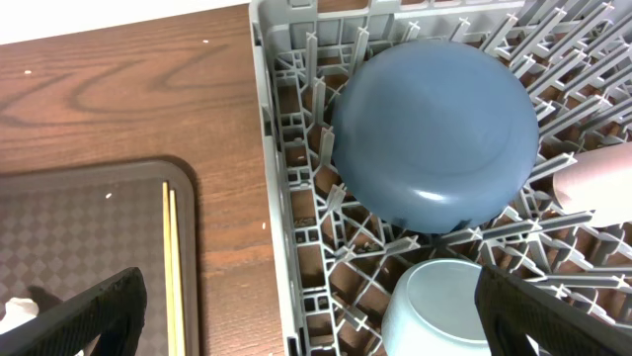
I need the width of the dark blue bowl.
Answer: 7.1 inches.
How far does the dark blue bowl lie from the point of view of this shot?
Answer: 11.0 inches.
